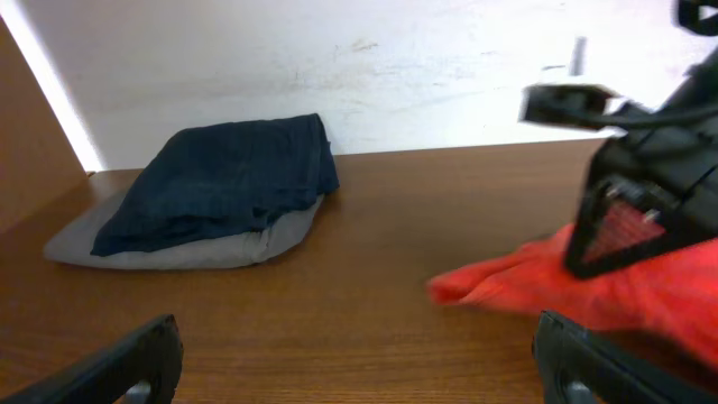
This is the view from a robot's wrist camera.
- left or right of the jaws: the red cloth at pixel (656, 296)
Answer in JSON.
- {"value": "right"}
- Which way, and how far, should the hand shift sideways to be centered on the dark blue garment at pixel (236, 173) (mm)? Answer in JSON. Use signs: + is left.
- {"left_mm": 161}
- How far ahead, along the approach direction, is the red cloth at pixel (656, 296) from the gripper fingers (mm)? Answer in JSON.
- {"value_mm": 166}
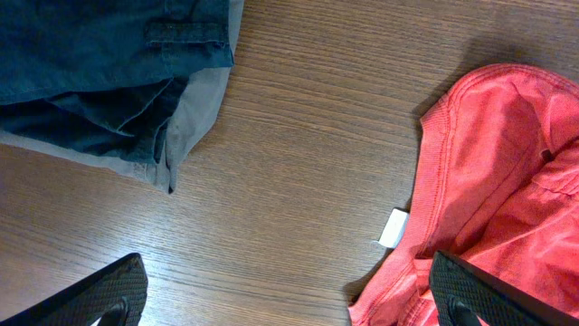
- left or right of the jaws: the dark blue garment at pixel (101, 57)
Answer in JSON.
- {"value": "left"}
- Which way, and how far, should the hand shift sideways to be centered on the red cloth at pixel (495, 212) (mm)? Answer in JSON. Use signs: + is left.
- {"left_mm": -157}
- How far ahead, along the approach direction, is the red cloth at pixel (495, 212) from the gripper fingers (mm)? Answer in JSON.
- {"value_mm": 113}
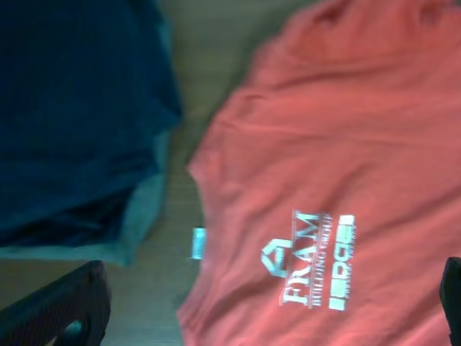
- left or right of the jaws: the dark blue garment at pixel (59, 102)
Answer in JSON.
- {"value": "left"}
- Which way, and how far, should the hand shift sideways to be centered on the red cloth at pixel (407, 148) (mm)? Answer in JSON. Positive means left.
- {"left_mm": -135}
- How far ahead, along the approach direction, is the red cloth at pixel (407, 148) from the gripper fingers (mm)? Answer in JSON.
- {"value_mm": 253}
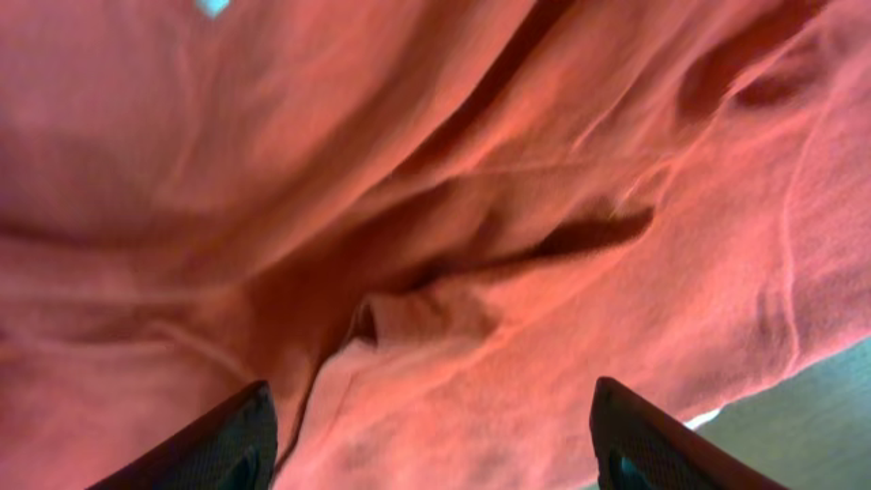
- left or right of the jaws: the red cloth at pixel (487, 199)
Answer in JSON.
- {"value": "right"}
- How far ahead, along the approach direction, is the red cloth at pixel (487, 199) from the gripper fingers (mm)? Answer in JSON.
- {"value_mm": 46}
